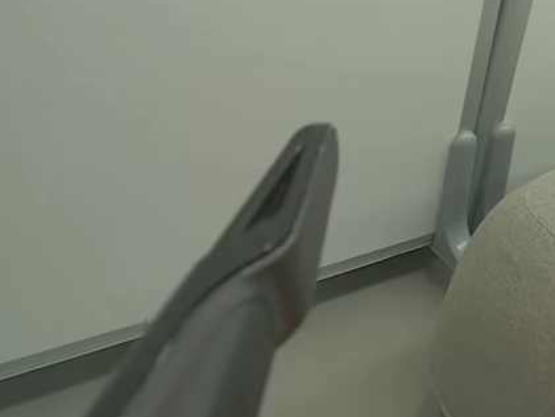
ok so point x=481, y=356 and point x=459, y=174, which one is further away from the camera in this shot point x=459, y=174
ok so point x=24, y=29 and point x=439, y=75, which one is further away from the camera in this shot point x=439, y=75
From where this photo was taken, how far away is point x=410, y=24? In inches, please. No need to be exact. Just the number. 27
Distance of point x=298, y=90 from the lens? In inches, please. No need to be exact. Just the number. 26
